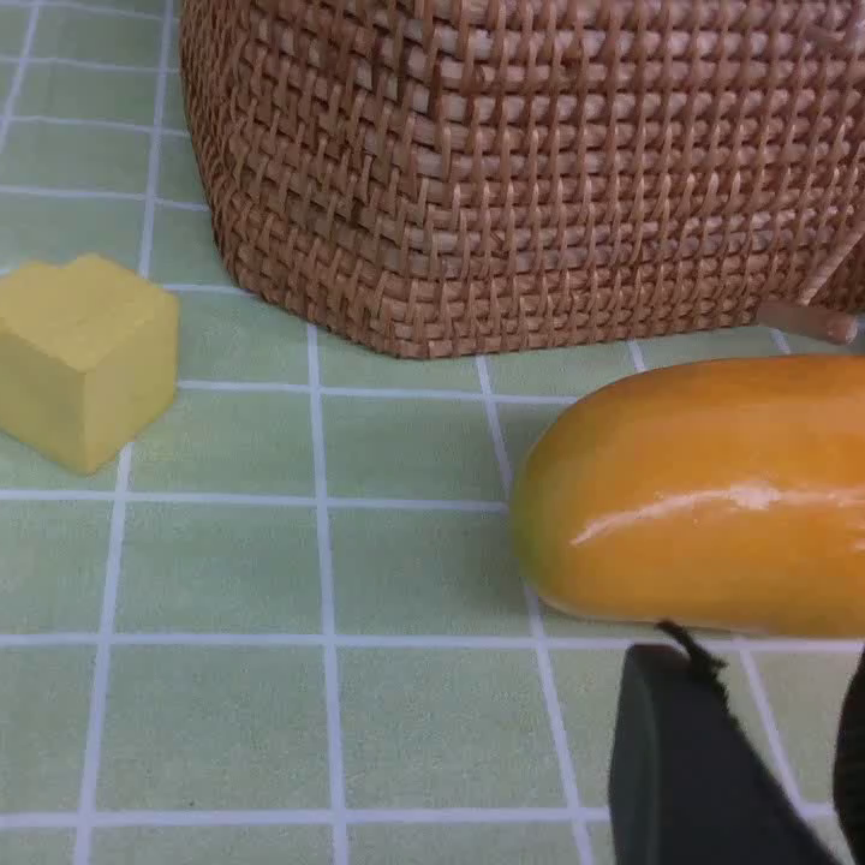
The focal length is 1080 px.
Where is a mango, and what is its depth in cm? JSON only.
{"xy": [773, 493], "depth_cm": 21.1}
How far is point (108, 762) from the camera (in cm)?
20.6
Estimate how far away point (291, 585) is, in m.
0.24
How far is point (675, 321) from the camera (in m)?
0.32
